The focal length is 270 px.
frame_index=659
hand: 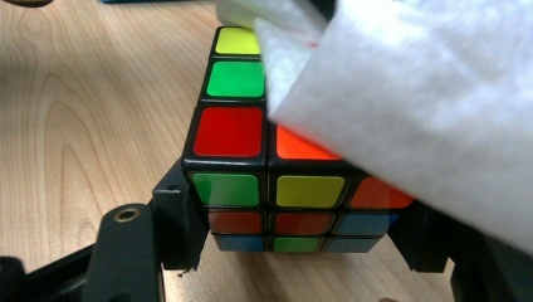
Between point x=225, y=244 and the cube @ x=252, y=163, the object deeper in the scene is point x=225, y=244.
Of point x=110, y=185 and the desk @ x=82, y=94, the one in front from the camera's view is point x=110, y=185.
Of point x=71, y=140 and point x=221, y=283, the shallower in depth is point x=221, y=283.
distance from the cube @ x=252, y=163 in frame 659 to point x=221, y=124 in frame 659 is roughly 14 millimeters
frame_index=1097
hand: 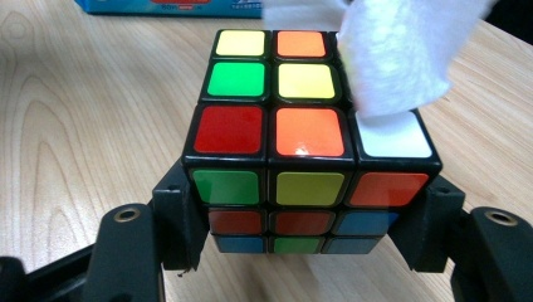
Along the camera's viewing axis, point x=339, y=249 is 97 millimeters out.
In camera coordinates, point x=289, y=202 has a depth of 75 millimeters.
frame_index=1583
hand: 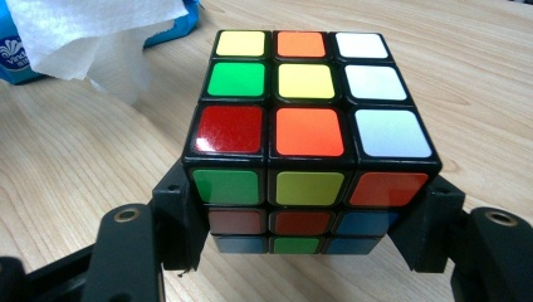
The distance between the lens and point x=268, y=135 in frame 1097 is 68 millimeters.
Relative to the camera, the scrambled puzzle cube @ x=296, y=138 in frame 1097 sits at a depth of 67 millimeters.
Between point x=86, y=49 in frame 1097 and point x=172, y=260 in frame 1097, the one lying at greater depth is point x=86, y=49 in frame 1097.
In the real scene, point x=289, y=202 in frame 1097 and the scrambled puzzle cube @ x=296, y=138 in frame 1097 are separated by 19 millimeters, point to point.
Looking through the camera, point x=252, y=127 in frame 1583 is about 67 millimeters away.
